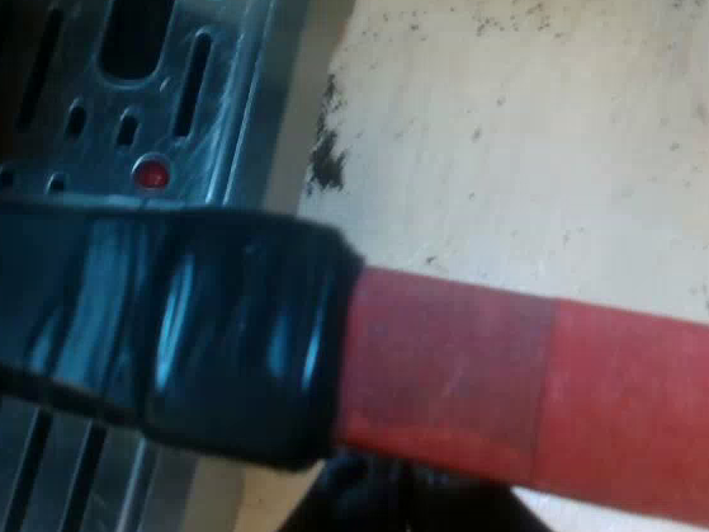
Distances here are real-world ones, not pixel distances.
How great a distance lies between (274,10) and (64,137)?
76 mm

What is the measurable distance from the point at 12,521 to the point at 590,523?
18.2cm

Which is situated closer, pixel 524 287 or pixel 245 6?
pixel 245 6

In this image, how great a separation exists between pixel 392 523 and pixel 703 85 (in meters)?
0.273

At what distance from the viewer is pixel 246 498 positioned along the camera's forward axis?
27.0 centimetres

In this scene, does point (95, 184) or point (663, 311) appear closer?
point (95, 184)

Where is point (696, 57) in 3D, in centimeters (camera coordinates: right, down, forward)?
(13.6, -8.2, 30.4)

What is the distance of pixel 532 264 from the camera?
0.286 metres

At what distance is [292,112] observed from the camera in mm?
259

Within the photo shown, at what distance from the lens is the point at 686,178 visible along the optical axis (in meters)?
0.292

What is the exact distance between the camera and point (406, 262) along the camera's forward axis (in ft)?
0.947

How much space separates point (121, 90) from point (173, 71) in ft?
0.056

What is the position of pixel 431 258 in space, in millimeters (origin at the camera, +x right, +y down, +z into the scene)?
(29, -3, 289)

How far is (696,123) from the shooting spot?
29.7 centimetres

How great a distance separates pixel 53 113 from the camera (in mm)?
242

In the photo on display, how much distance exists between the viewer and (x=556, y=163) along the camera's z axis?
296 mm

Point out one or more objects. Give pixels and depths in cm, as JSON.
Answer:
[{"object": "pale table", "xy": [571, 116], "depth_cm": 30.1}]

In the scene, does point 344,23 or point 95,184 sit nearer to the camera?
point 95,184
